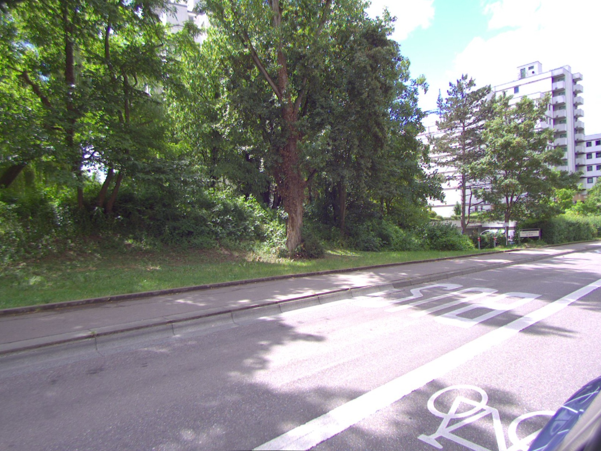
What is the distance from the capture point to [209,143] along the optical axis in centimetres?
2001

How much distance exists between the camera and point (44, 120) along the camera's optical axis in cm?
886

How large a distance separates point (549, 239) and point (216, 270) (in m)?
25.0

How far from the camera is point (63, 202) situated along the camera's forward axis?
42.7 ft

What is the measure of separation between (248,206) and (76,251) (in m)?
8.13

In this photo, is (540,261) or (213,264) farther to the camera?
(540,261)

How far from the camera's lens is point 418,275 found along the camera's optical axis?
1005 cm

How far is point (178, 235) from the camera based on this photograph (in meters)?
13.1

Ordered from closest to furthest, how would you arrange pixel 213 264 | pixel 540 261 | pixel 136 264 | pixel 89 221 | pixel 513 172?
1. pixel 136 264
2. pixel 213 264
3. pixel 89 221
4. pixel 540 261
5. pixel 513 172

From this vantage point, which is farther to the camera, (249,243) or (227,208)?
(227,208)

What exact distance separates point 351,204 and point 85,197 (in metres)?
14.8

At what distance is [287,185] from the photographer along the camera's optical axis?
13.6m

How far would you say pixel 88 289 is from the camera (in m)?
6.80

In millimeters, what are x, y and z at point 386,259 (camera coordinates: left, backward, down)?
(-2926, -13012, 1102)

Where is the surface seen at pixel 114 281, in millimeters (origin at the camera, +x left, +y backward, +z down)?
(4027, -7803, 1161)

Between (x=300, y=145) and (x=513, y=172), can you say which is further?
(x=513, y=172)

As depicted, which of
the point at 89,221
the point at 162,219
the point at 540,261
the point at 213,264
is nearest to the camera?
the point at 213,264

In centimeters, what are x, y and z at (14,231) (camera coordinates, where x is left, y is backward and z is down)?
(823, -1016, 16)

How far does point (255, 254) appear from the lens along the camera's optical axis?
13.3 metres

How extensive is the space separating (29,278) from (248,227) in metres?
7.94

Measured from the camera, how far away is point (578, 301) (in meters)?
7.60

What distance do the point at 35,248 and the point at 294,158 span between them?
27.9 feet

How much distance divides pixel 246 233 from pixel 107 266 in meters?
5.82
